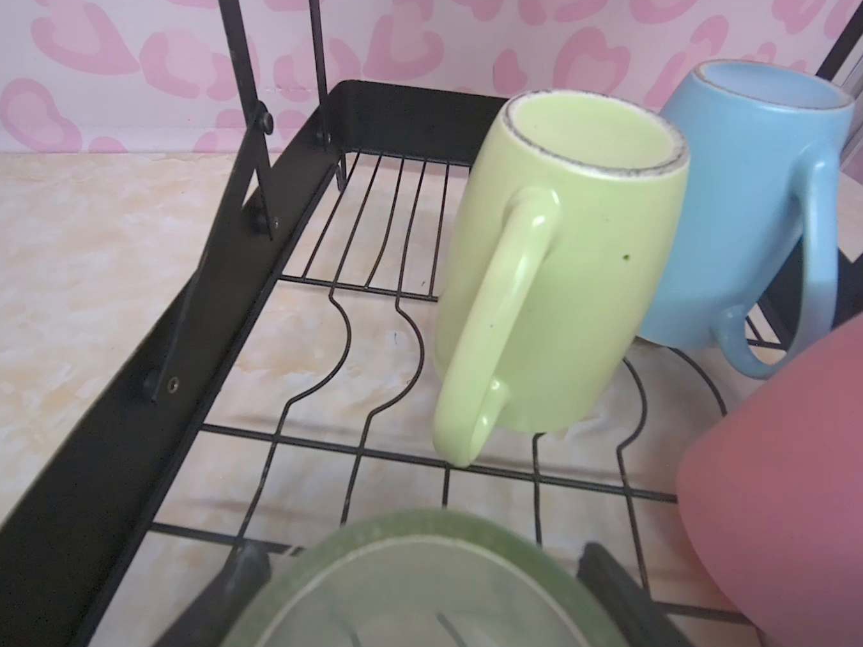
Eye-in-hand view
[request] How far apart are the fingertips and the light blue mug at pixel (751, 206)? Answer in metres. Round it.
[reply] 0.17
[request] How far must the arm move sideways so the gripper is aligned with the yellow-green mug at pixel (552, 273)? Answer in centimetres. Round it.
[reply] right 4
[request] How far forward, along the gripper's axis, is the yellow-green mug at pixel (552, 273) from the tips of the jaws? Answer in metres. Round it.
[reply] 0.06
